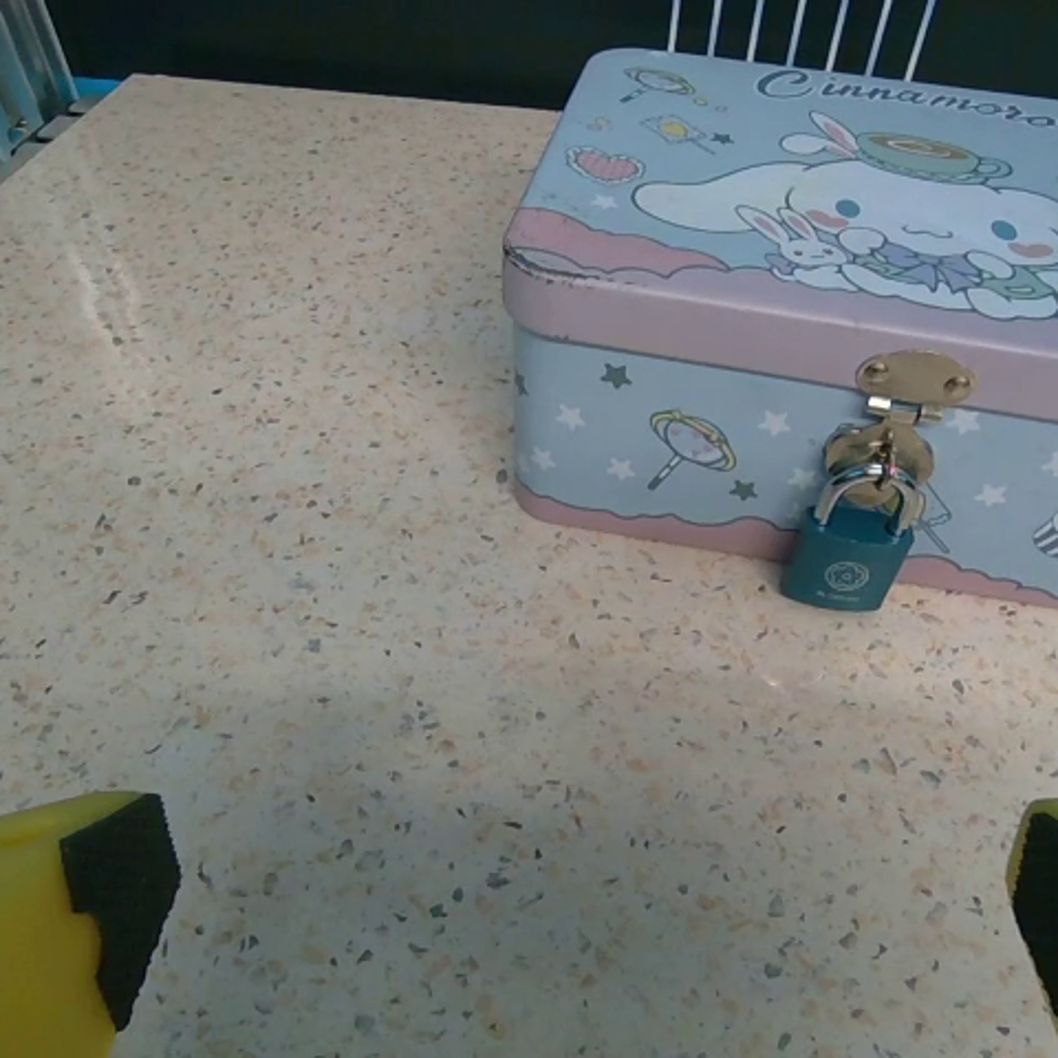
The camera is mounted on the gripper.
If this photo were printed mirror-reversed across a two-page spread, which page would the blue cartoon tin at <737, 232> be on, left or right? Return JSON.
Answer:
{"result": "left"}
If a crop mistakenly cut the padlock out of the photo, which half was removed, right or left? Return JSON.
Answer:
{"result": "right"}
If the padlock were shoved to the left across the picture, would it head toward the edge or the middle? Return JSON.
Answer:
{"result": "the middle"}
